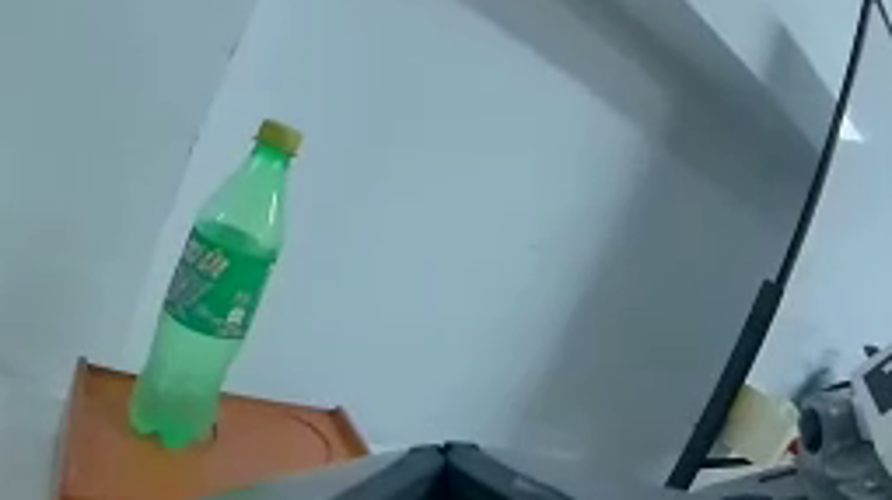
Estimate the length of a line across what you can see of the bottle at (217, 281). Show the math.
True size: about 5.8 cm
Edges: (177, 267), (259, 297)
Apparent size = sqrt((259 - 177)^2 + (297 - 267)^2) = 87 px
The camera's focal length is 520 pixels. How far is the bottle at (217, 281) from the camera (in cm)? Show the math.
Distance = focal length * true size / apparent size = 520 * 5.8 / 87 = 34.7 cm
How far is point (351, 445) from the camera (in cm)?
43.9
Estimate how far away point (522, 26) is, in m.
0.784
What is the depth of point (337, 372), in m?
0.767
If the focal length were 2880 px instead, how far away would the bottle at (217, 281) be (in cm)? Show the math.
Distance = focal length * true size / apparent size = 2880 * 5.8 / 87 = 192.0 cm
